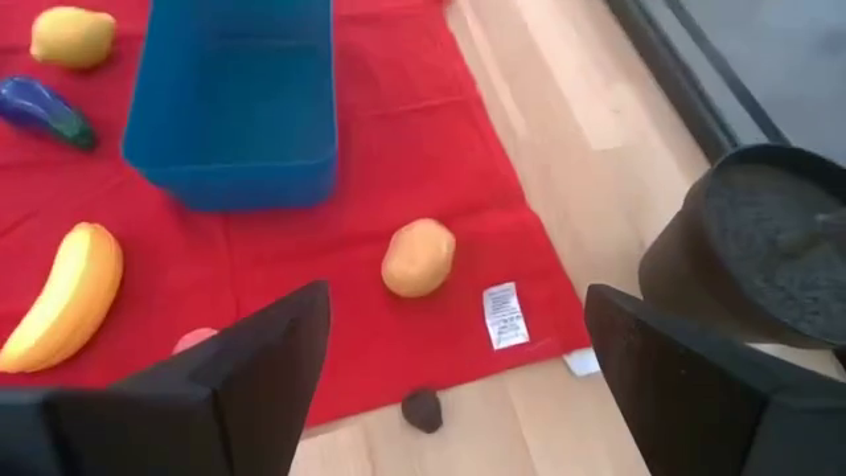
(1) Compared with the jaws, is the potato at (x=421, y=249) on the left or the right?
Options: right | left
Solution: left
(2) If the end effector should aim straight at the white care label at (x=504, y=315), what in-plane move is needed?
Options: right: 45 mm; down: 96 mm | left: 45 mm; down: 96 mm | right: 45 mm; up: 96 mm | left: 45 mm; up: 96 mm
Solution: right: 45 mm; down: 96 mm
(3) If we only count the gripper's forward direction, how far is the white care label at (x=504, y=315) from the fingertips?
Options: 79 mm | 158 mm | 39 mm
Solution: 158 mm
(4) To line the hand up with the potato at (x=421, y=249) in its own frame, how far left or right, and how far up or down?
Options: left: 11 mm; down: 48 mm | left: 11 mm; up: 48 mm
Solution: left: 11 mm; down: 48 mm
